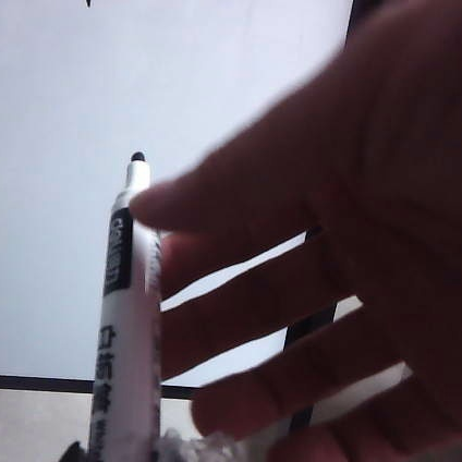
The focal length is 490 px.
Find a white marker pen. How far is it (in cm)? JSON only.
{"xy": [124, 429], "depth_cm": 9.1}
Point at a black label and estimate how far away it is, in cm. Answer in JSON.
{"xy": [119, 253], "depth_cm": 12.2}
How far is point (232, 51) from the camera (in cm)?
39.4
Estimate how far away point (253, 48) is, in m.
0.393
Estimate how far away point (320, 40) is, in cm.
39.2
